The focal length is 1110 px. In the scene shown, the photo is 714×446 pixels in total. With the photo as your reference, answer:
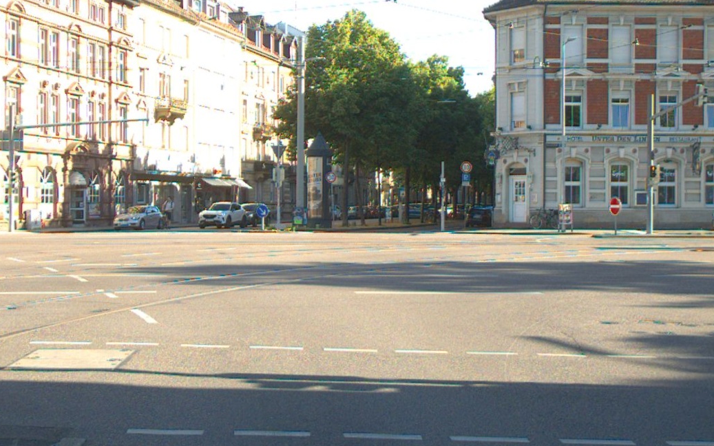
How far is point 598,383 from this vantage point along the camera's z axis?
30.7 ft

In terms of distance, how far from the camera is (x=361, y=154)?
252ft

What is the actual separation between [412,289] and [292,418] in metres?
9.92

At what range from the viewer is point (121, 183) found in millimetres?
74347

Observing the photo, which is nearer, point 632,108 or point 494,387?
point 494,387

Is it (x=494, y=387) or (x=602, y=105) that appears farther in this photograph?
(x=602, y=105)

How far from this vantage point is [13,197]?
5706cm

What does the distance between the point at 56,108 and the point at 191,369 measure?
59.6 m

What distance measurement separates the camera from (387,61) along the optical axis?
69.6 m

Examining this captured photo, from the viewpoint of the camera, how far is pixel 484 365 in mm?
9978

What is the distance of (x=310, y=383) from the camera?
8793mm

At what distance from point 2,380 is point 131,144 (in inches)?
2698

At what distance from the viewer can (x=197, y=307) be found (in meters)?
14.2

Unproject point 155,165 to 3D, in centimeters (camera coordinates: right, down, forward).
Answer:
(-1424, -387, 7818)

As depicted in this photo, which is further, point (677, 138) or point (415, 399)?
point (677, 138)

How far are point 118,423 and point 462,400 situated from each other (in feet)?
8.46

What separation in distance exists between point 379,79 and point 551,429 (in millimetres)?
62267

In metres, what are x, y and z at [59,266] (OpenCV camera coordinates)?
(-6.06, 0.83, 22.46)

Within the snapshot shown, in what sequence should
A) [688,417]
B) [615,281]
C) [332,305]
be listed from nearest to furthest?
[688,417], [332,305], [615,281]

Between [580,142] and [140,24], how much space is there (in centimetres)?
3394

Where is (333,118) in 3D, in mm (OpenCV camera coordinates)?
(-1426, -6103, 67496)

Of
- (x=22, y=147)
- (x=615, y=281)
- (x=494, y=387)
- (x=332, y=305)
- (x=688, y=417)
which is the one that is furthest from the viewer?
(x=22, y=147)

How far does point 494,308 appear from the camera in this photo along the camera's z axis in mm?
14865
